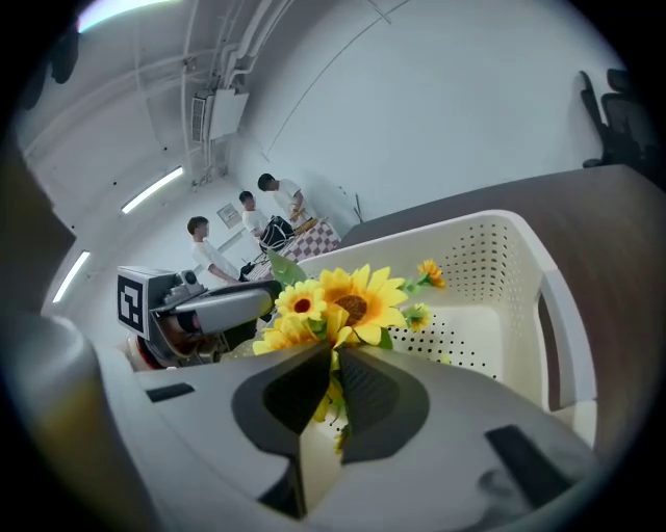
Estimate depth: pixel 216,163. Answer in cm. 273.1cm
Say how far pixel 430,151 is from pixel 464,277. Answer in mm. 1527mm
